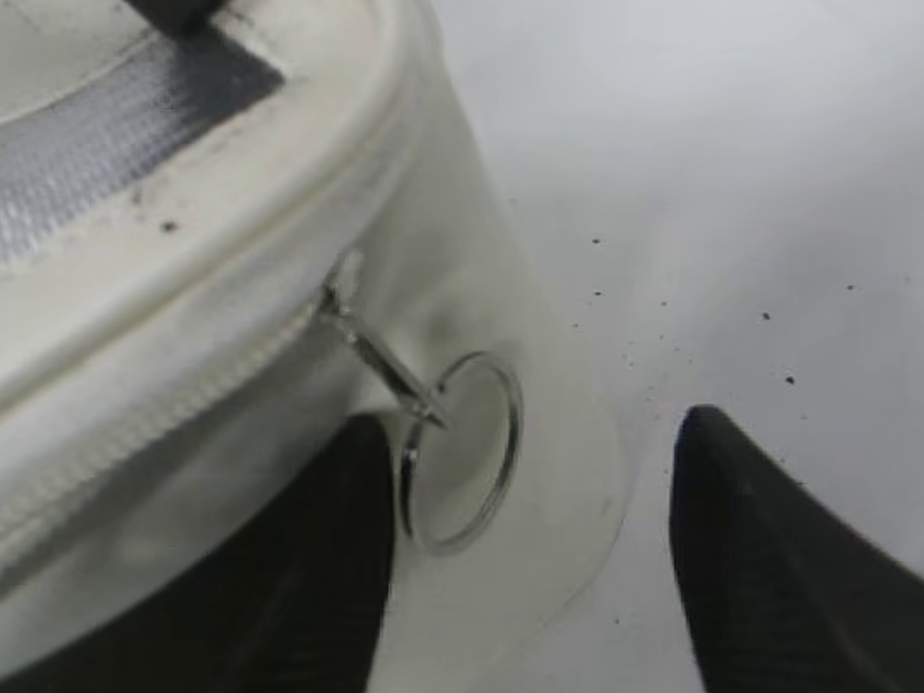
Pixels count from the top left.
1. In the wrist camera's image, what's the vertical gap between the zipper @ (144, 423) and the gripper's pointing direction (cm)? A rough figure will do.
Up by 3 cm
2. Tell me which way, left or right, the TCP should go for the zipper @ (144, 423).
Left
